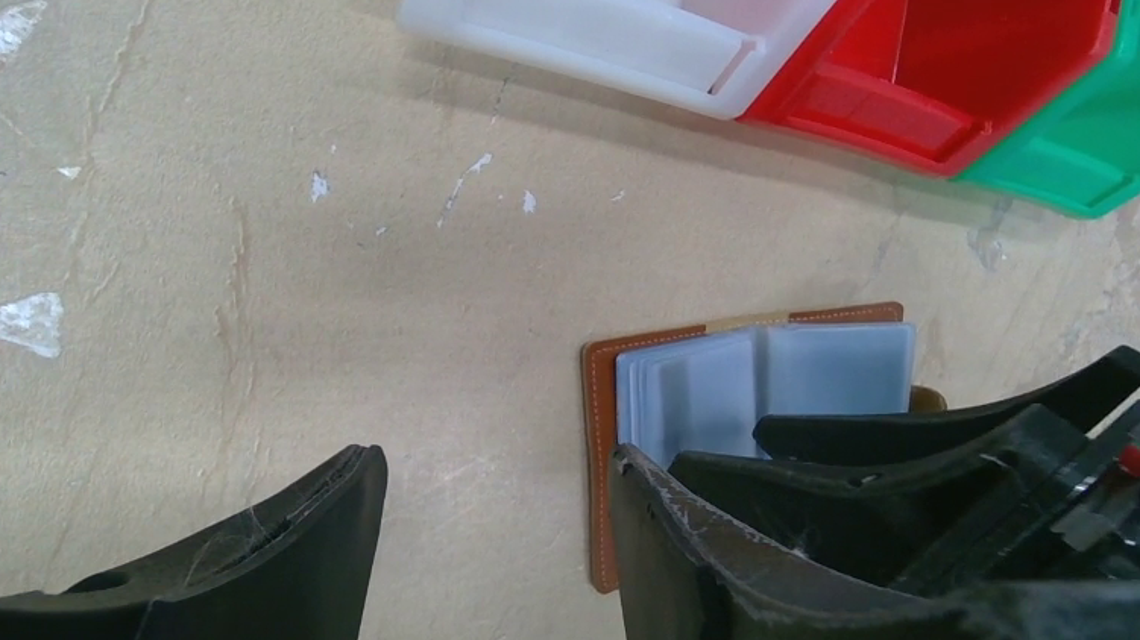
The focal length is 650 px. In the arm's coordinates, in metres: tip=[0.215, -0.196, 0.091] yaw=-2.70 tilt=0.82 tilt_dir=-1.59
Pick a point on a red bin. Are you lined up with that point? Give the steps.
Red bin: pixel (935, 58)
Spot straight below the gripper: (399, 398)
Gap right in the image ≈ 0.225 m
Gap up in the image ≈ 0.135 m
Image right, in the arm's axes = (cos(yaw), sin(yaw)) = (cos(-2.70), sin(-2.70)) = (-0.904, -0.427)
Image up, in the arm's axes = (-sin(yaw), cos(yaw)) = (0.427, -0.904)
Move = gap right × image right + gap up × image up = 0.225 × (-0.904, -0.427) + 0.135 × (0.427, -0.904) = (-0.146, -0.218) m
Target = tip + move = (0.215, -0.196) + (-0.146, -0.218) = (0.069, -0.414) m
Distance to move = √((-0.146)² + (-0.218)²) = 0.262 m
Lined up (within 0.02 m)? 0.262 ≥ 0.02, so no
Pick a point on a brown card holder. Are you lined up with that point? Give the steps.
Brown card holder: pixel (600, 354)
Spot straight below the gripper: (399, 398)
Gap right in the image ≈ 0.075 m
Gap up in the image ≈ 0.012 m
Image right, in the arm's axes = (cos(yaw), sin(yaw)) = (cos(-2.70), sin(-2.70)) = (-0.904, -0.427)
Image up, in the arm's axes = (-sin(yaw), cos(yaw)) = (0.427, -0.904)
Move = gap right × image right + gap up × image up = 0.075 × (-0.904, -0.427) + 0.012 × (0.427, -0.904) = (-0.063, -0.043) m
Target = tip + move = (0.215, -0.196) + (-0.063, -0.043) = (0.152, -0.239) m
Distance to move = √((-0.063)² + (-0.043)²) = 0.076 m
Lined up (within 0.02 m)? 0.076 ≥ 0.02, so no
